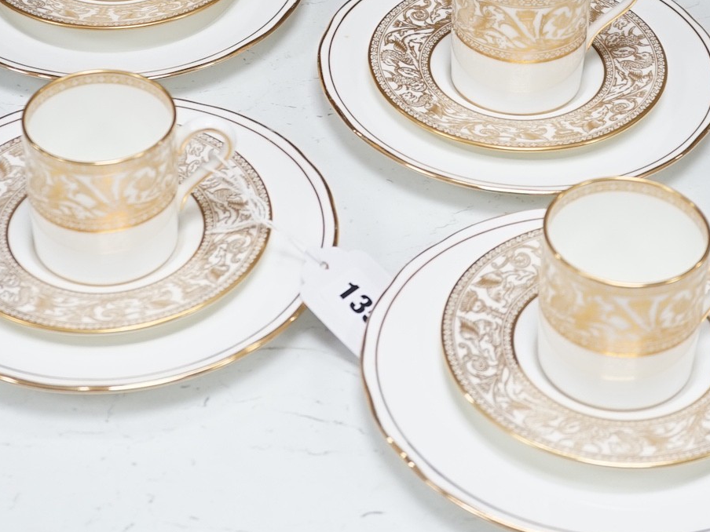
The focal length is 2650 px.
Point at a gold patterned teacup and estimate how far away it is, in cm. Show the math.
Pixel: (629, 289)
Endpoints: (594, 406), (661, 184)
Size in pixels = √((661 − 594)² + (406 − 184)²) = 232 px
True size ≈ 7.6 cm
Depth = focal length × true size / size in pixels = 2650 × 7.6 / 232 = 86.8 cm
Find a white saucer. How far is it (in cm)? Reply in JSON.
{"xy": [576, 484], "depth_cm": 85.6}
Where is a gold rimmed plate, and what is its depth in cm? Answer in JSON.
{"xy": [605, 435], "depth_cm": 85.8}
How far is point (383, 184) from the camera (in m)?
0.999
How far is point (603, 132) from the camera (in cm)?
98.6
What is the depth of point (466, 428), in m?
0.870
